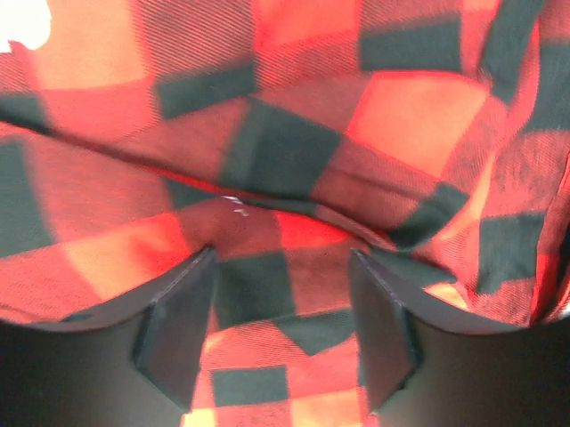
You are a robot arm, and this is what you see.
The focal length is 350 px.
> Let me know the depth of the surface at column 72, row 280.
It's about 14.1 centimetres away.
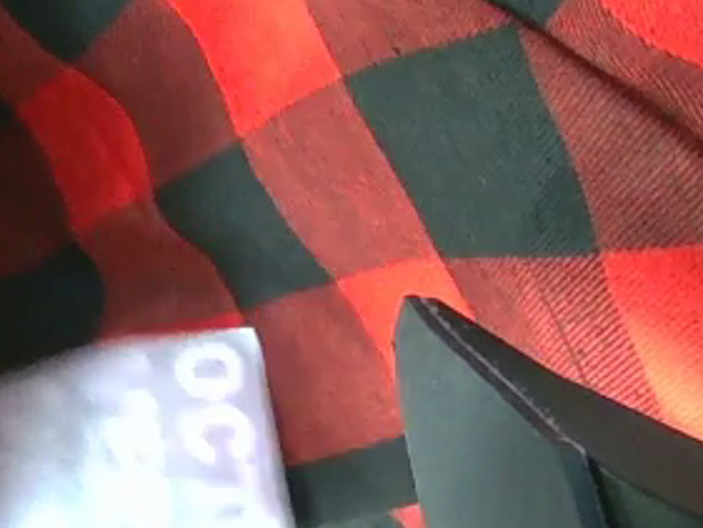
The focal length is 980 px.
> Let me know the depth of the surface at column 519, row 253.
It's about 17.6 centimetres away.
